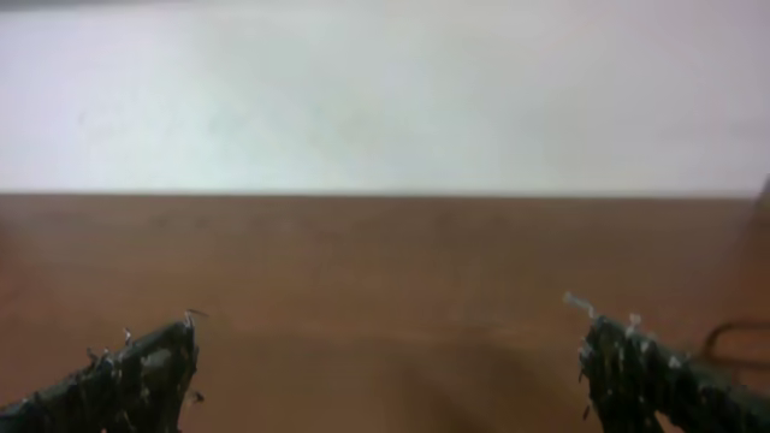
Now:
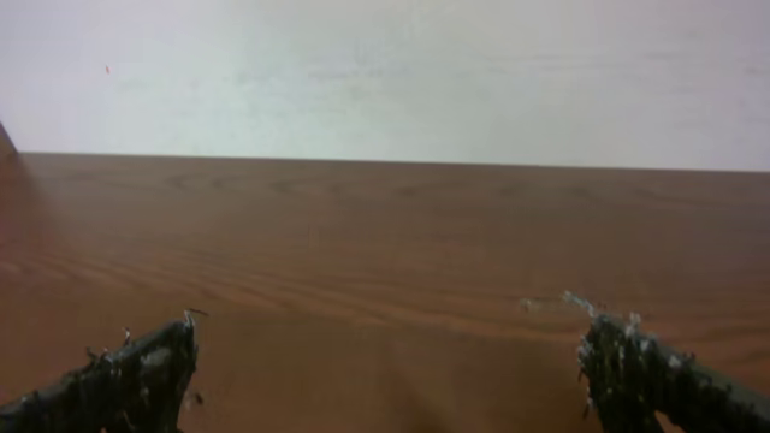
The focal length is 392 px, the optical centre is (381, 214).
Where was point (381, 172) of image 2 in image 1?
[337, 212]
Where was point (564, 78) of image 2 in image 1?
[475, 137]
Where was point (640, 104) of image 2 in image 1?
[530, 155]
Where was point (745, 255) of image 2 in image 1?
[588, 273]
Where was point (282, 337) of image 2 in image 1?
[279, 361]
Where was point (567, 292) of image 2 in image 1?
[475, 310]
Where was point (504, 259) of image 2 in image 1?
[434, 286]
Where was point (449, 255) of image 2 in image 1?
[394, 286]
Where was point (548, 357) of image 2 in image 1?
[460, 358]
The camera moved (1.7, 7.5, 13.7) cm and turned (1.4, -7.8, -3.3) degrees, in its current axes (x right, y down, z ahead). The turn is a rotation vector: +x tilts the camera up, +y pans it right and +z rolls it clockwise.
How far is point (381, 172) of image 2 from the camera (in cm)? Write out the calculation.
Same point in image 1: (337, 212)
Lens distortion: small
Corrected for the turn = (337, 212) rotated by (-1.4, 7.8, 3.3) degrees = (390, 221)
Parallax in y = 221 - 172 = 49 px
Pixels from centre = 221 - 214 = 7 px
Depth = (focal length × move down - pixels from centre × move ahead) / parallax = (392 × 7.5 - 7 × 13.7) / 49 = (2940 - 95.9) / 49 = 2844.1 / 49 = 58.0 cm
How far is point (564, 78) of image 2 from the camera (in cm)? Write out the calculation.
Same point in image 1: (475, 137)
Lens distortion: small
Corrected for the turn = (475, 137) rotated by (-1.4, 7.8, 3.3) degrees = (537, 151)
Parallax in y = 151 - 78 = 73 px
Pixels from centre = 151 - 214 = -63 px
Depth = (focal length × move down - pixels from centre × move ahead) / parallax = (392 × 7.5 - (-63) × 13.7) / 73 = (2940 - (-863.1)) / 73 = 3803.1 / 73 = 52.1 cm
